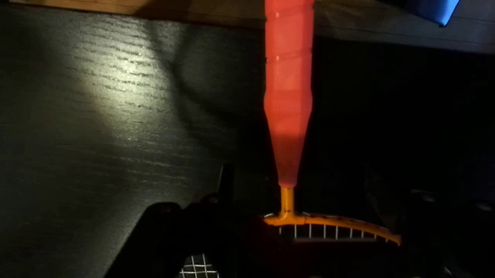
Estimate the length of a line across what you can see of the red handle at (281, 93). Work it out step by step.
Real size ≈ 2.4 cm
Opposite edges: (265, 93), (311, 93)
Apparent size = 311 − 265 = 46 px
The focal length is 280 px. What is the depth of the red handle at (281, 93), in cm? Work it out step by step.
Distance = focal length × real size / apparent size = 280 × 2.4 / 46 = 14.6 cm
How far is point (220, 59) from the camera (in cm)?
16.9
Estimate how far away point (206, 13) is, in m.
0.161
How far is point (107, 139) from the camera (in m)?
0.188
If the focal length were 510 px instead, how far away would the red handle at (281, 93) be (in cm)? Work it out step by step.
Distance = focal length × real size / apparent size = 510 × 2.4 / 46 = 26.6 cm
